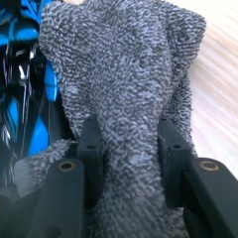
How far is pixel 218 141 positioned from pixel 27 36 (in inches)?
4.99

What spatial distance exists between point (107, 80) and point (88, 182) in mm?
36

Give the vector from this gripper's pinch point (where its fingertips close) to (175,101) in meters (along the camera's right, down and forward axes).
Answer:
(0.027, -0.015, 0.002)

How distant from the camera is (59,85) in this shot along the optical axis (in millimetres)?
102

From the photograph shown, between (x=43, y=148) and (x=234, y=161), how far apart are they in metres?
0.10

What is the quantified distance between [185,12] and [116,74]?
4.8 centimetres

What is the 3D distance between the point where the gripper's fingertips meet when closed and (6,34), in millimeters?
95

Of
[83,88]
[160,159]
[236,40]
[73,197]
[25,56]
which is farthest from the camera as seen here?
[236,40]

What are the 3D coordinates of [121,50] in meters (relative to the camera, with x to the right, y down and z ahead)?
(0.001, -0.025, 0.080)

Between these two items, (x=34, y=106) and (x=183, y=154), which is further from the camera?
(x=34, y=106)

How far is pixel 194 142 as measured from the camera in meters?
0.12

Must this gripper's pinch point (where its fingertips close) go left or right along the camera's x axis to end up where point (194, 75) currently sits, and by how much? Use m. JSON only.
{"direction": "right", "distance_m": 0.044}

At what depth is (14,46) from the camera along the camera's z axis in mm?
115

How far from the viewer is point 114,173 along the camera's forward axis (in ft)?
0.21

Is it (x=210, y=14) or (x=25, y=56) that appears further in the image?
(x=210, y=14)

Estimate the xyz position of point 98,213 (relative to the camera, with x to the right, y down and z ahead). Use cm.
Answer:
(-0.6, 2.9, 6.5)

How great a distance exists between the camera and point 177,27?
3.77 inches

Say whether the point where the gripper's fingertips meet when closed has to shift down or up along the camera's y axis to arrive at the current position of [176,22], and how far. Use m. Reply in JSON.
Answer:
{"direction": "up", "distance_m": 0.049}

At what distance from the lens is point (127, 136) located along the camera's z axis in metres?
0.07

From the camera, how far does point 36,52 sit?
11.7 cm

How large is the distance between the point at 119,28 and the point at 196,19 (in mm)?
38

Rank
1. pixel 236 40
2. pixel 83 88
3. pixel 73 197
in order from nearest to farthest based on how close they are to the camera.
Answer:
pixel 73 197 → pixel 83 88 → pixel 236 40

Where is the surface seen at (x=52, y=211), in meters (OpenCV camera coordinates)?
(-0.014, 0.020, 0.045)

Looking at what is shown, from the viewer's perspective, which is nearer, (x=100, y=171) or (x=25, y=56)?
(x=100, y=171)

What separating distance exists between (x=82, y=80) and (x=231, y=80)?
9.1 centimetres

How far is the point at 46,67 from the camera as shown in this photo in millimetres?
116

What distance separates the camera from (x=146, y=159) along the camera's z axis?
63 mm
